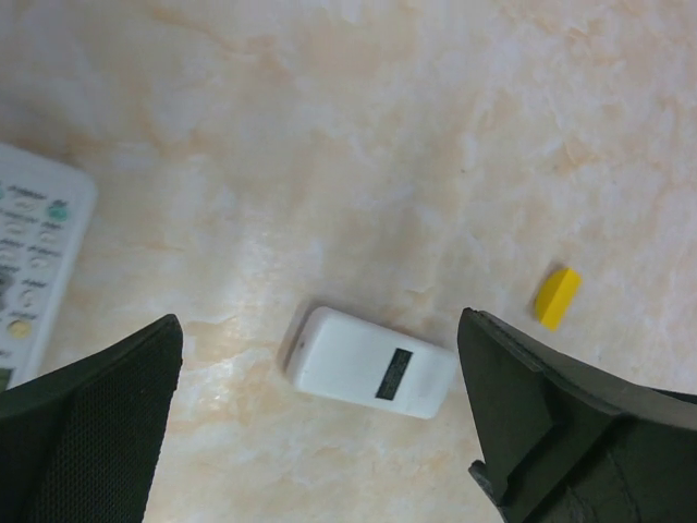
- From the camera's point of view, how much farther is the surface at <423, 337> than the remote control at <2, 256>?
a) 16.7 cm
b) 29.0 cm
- a
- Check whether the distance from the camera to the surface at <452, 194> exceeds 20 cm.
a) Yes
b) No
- a
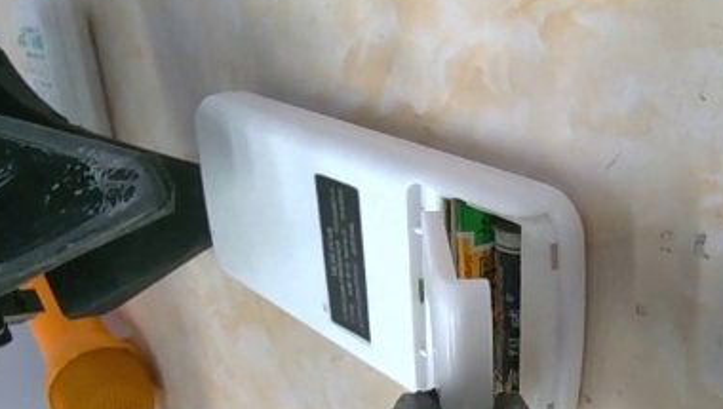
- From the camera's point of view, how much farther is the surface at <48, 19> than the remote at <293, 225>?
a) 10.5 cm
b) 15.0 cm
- b
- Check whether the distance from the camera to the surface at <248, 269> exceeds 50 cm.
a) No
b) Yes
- a
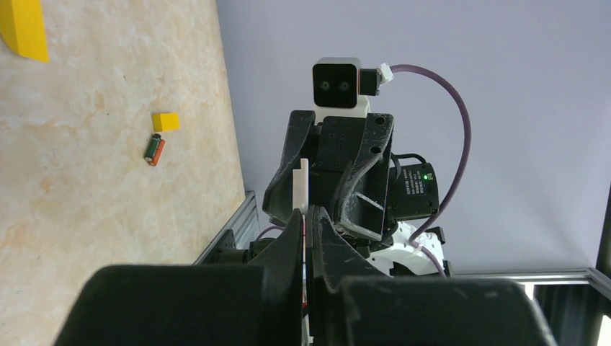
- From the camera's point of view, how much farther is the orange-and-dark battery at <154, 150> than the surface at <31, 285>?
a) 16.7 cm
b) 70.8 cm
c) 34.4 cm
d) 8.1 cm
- a
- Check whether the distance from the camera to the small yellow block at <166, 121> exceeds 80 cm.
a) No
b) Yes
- a
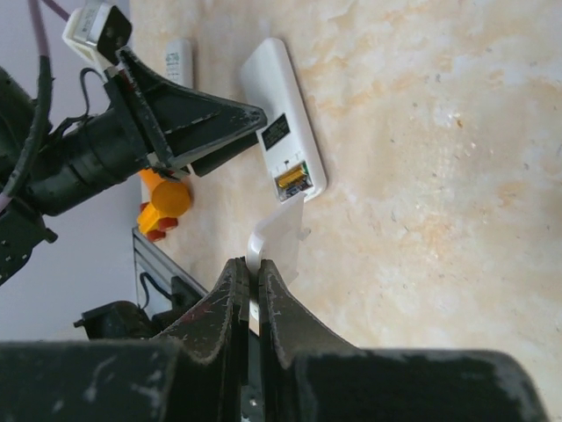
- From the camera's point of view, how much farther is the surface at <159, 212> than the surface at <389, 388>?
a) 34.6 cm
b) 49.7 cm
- b
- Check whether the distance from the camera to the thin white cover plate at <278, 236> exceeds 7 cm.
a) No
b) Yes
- b
